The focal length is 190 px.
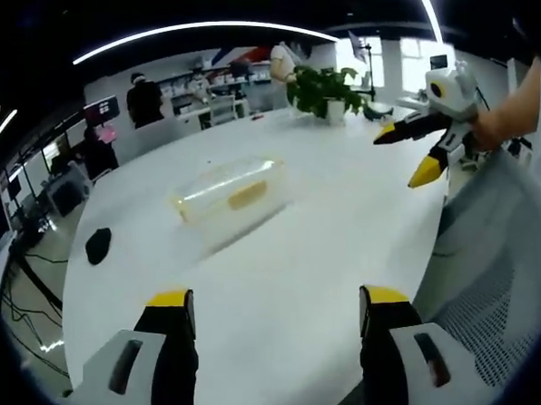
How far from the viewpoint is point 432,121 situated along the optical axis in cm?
20.0

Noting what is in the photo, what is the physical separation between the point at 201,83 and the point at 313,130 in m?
4.69

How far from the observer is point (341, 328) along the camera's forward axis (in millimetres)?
154

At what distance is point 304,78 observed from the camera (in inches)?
27.15

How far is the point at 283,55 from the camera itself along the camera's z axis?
1.37 m

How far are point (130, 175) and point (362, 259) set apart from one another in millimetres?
827

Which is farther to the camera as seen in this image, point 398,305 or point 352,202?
point 352,202

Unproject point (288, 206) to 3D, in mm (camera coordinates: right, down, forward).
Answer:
(31, 6, 335)

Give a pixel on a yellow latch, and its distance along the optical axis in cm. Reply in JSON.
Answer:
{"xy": [247, 195], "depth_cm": 25.9}

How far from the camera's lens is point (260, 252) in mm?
257

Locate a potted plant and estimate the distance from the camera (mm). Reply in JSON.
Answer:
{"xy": [325, 91], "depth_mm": 685}

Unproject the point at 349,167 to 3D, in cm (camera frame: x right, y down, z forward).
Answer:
(19.0, -8.5, 43.0)

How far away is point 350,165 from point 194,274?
40.6cm

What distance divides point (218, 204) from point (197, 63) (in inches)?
213.96

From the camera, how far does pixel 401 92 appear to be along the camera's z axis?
3.64 m

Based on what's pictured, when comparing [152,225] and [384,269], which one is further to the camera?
[152,225]

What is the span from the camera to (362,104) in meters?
0.83

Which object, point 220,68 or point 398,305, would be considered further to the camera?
point 220,68

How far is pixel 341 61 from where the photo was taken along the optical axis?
4.23 m

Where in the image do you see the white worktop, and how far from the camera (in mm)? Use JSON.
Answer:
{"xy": [308, 254], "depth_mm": 243}

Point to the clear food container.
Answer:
(228, 197)
